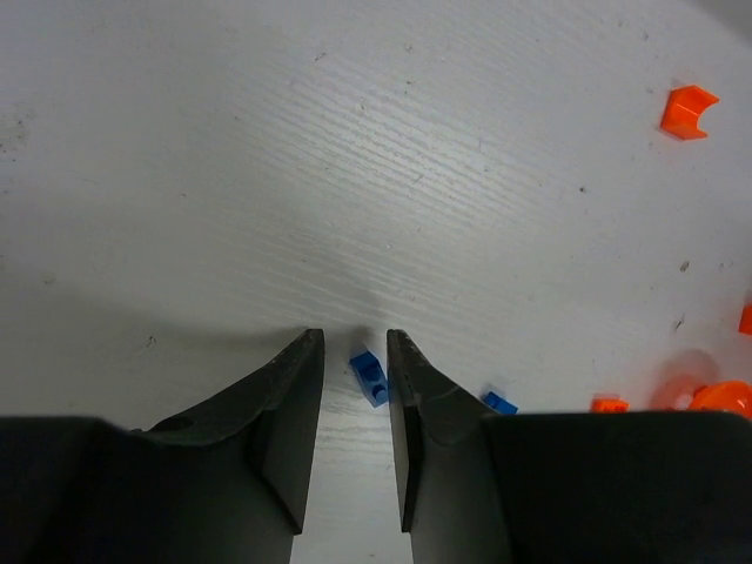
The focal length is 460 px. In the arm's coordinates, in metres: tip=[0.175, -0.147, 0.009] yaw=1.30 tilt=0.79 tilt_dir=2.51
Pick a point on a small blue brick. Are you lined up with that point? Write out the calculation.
Small blue brick: at (367, 367)
Where the gripper would land, going straight down: (353, 332)
Error right in the picture ≈ 0.003 m
Error up in the picture ≈ -0.012 m
Picture right, in the arm's axes = (cos(yaw), sin(yaw)) = (cos(1.30), sin(1.30)) = (0.267, 0.964)
Picture up, in the arm's axes = (-sin(yaw), cos(yaw)) = (-0.964, 0.267)
Move = error right × picture right + error up × picture up = 0.003 × (0.267, 0.964) + (-0.012) × (-0.964, 0.267) = (0.012, 0.000) m
New position = tip + move = (0.175, -0.147) + (0.012, 0.000) = (0.187, -0.147) m
Length of the move = √(0.012² + 0.000²) = 0.012 m
Lined up (within 0.02 m)? 0.012 < 0.02, so yes
